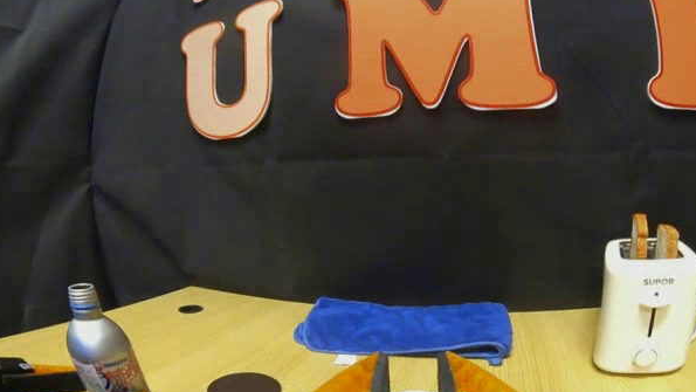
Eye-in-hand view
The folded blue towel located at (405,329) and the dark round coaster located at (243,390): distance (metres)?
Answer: They're about 0.261 metres apart.
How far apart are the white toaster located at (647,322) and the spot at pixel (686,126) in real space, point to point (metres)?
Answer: Looks like 0.350 metres.
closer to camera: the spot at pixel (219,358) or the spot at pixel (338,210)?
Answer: The nearer one is the spot at pixel (219,358).
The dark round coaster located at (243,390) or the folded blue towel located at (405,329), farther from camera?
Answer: Probably the folded blue towel.
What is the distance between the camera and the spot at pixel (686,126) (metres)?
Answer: It's roughly 0.379 metres from the lens.
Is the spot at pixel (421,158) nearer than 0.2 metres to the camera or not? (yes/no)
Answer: no
